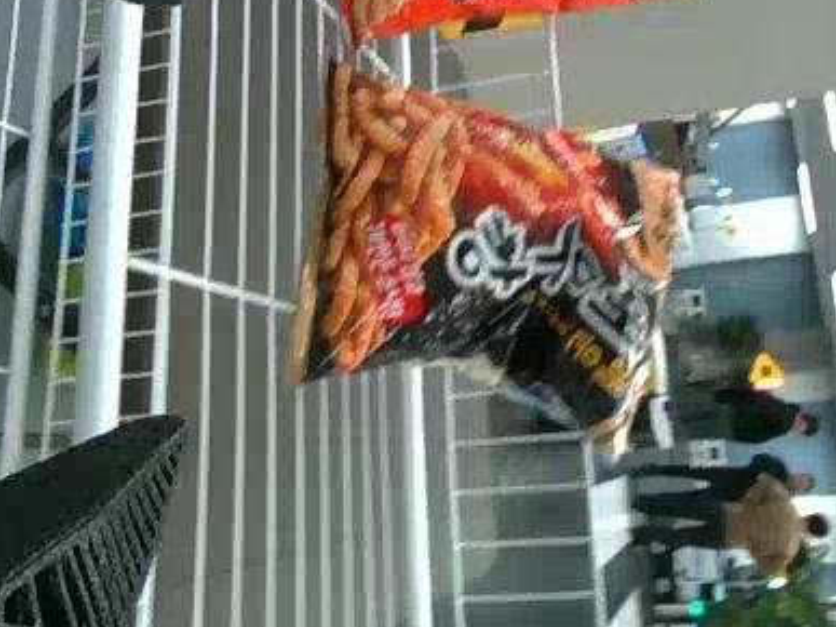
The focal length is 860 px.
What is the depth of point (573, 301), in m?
0.42
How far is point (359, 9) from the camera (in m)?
0.46
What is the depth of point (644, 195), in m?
0.46
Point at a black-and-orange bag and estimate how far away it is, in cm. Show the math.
Location: (489, 256)
Opposite edges: (317, 221), (660, 299)
Size in the image = sqrt((660 - 317)**2 + (299 - 221)**2) = 352 px
Physical size ~ 17.2 cm
Distance = focal length * physical size / size in the image = 860 * 17.2 / 352 = 42.0 cm
